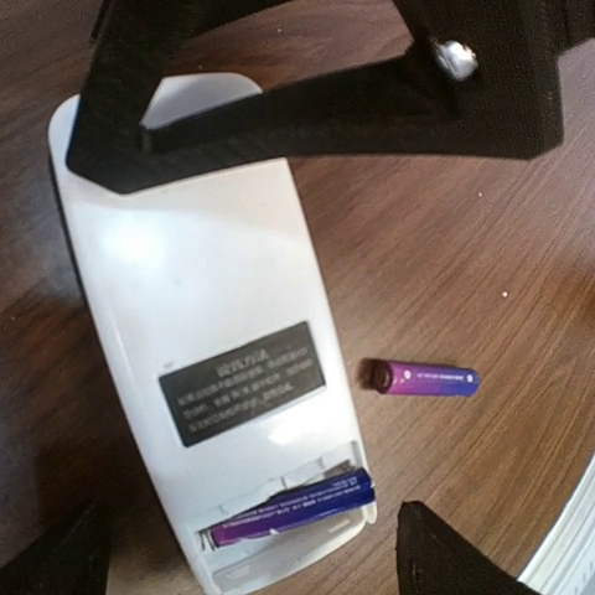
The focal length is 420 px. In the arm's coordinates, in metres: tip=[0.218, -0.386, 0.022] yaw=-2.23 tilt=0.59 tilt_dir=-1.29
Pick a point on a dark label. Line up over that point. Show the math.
Dark label: at (233, 387)
Where the gripper would land: (252, 525)
Offset right in the image ≈ -0.006 m
Offset up in the image ≈ 0.036 m
Image right, in the arm's axes = (cos(yaw), sin(yaw)) = (cos(-2.23), sin(-2.23)) = (-0.612, -0.790)
Image up, in the arm's axes = (-sin(yaw), cos(yaw)) = (0.790, -0.612)
Move = offset right * image right + offset up * image up = -0.006 * (-0.612, -0.790) + 0.036 * (0.790, -0.612) = (0.032, -0.017) m
New position = tip + move = (0.218, -0.386) + (0.032, -0.017) = (0.250, -0.403) m
Distance to move = sqrt(0.032^2 + (-0.017)^2) = 0.036 m
Lined up before the move (within 0.02 m)? 0.036 >= 0.02, so no
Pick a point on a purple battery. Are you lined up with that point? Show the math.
Purple battery: at (343, 492)
Where the gripper would land: (252, 525)
Offset right in the image ≈ 0.022 m
Offset up in the image ≈ 0.007 m
Image right, in the arm's axes = (cos(yaw), sin(yaw)) = (cos(-2.23), sin(-2.23)) = (-0.612, -0.790)
Image up, in the arm's axes = (-sin(yaw), cos(yaw)) = (0.790, -0.612)
Move = offset right * image right + offset up * image up = 0.022 * (-0.612, -0.790) + 0.007 * (0.790, -0.612) = (-0.008, -0.022) m
New position = tip + move = (0.218, -0.386) + (-0.008, -0.022) = (0.210, -0.408) m
Distance to move = sqrt((-0.008)^2 + (-0.022)^2) = 0.023 m
Lined up (within 0.02 m)? 0.023 >= 0.02, so no
